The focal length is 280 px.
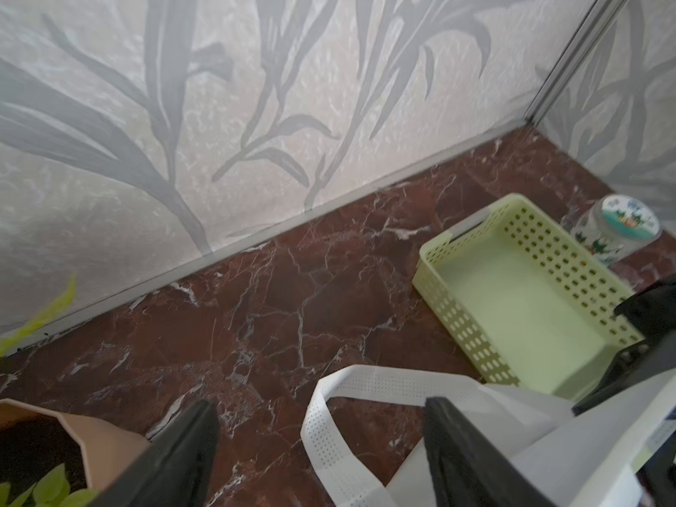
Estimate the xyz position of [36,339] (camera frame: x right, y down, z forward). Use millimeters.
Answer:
(-457, 123, 399)

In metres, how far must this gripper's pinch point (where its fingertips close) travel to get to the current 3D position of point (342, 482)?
0.096

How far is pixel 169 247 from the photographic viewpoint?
44.9 centimetres

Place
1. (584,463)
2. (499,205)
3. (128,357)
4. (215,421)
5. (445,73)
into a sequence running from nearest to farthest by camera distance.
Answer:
(215,421), (584,463), (128,357), (499,205), (445,73)

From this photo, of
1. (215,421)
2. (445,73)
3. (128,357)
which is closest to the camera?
(215,421)

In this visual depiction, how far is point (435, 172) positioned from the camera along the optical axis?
0.605 m

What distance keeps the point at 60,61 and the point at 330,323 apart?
0.404m

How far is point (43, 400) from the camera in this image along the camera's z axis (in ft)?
1.183

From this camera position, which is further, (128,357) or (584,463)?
(128,357)

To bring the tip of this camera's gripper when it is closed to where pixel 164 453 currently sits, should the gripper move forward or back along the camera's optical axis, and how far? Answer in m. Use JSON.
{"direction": "back", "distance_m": 0.028}

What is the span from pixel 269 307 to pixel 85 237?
0.873ft

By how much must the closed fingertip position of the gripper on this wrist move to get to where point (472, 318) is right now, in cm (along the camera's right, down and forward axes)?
(17.4, 2.6, 27.2)

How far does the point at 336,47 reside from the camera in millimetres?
360

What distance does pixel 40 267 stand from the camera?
1.158 feet

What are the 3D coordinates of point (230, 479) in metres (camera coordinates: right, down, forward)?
(-0.131, 0.257, 0.338)

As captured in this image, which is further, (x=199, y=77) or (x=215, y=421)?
(x=199, y=77)

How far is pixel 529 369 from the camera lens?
42.4 centimetres

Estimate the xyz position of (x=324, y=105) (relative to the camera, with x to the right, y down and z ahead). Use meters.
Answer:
(-0.021, -0.203, 0.415)

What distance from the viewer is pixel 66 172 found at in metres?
0.293

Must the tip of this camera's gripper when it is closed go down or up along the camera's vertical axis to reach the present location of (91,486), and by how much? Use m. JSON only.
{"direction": "down", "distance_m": 0.097}

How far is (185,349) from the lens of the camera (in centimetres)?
40.5

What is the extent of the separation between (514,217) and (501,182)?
0.458 feet

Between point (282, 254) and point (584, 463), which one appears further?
point (282, 254)

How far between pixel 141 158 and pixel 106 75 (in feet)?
0.293

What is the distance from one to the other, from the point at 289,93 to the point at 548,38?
0.540 m

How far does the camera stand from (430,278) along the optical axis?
0.412 m

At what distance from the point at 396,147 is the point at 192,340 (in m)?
0.487
